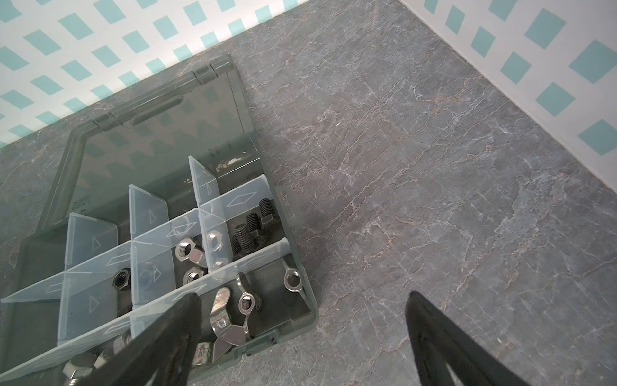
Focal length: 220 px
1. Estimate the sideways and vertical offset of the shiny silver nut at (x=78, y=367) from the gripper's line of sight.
left by 21.6 cm / down by 15.4 cm
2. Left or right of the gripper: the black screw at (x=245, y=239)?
left
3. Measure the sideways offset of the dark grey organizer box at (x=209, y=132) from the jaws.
left by 14.0 cm
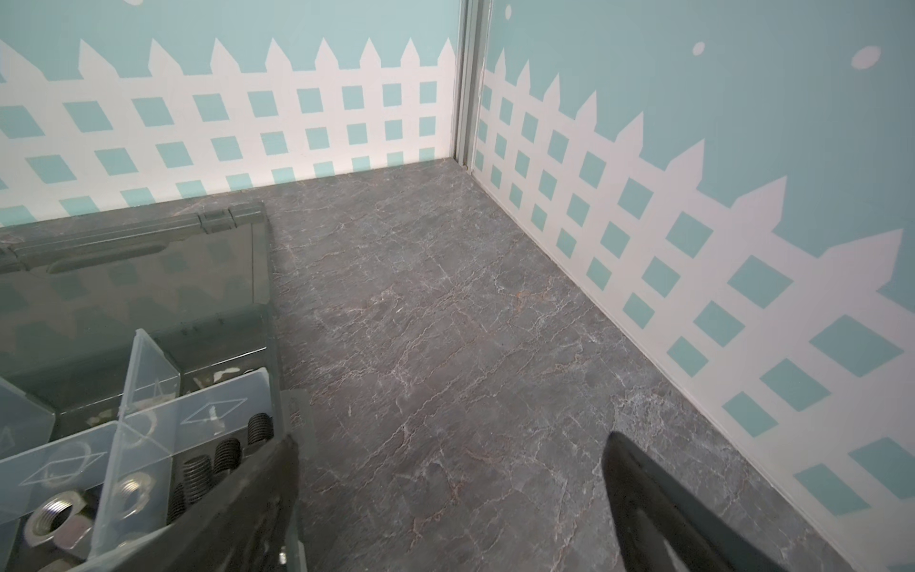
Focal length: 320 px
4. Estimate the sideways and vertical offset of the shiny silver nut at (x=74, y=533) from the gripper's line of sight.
left by 19.7 cm / down by 10.4 cm
